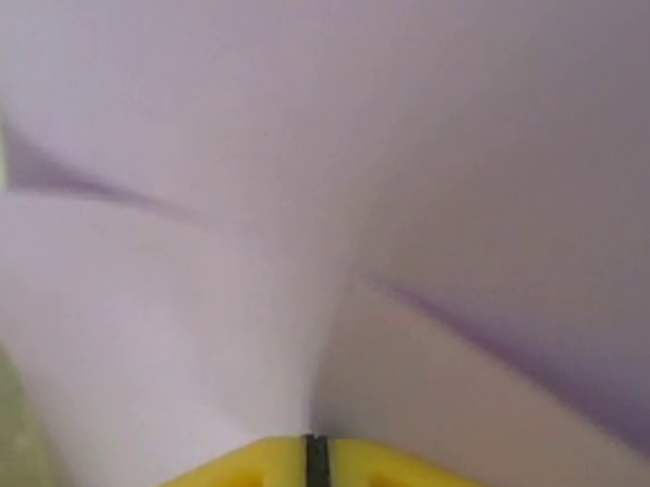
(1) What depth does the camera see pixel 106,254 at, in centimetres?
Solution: Around 11.0 cm.
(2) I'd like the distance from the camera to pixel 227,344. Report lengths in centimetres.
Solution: Around 10.1 cm.
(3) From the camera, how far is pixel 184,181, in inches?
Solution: Around 3.7 in.
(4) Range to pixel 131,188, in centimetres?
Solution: Around 10.2 cm.
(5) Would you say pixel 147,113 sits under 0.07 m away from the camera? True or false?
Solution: False.
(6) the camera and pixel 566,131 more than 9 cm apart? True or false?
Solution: False.
